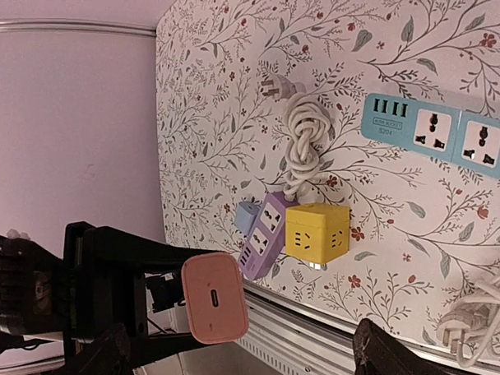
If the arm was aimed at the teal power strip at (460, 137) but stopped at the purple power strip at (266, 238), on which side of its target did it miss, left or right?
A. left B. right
A. left
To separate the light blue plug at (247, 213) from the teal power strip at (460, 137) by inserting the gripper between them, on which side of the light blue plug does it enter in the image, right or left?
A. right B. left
A. right
